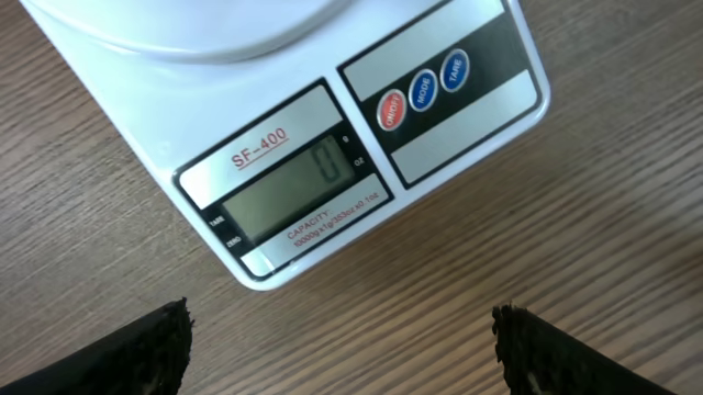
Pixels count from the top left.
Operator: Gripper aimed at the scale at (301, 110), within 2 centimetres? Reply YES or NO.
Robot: NO
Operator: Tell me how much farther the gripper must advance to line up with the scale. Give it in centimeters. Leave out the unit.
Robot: 6.2
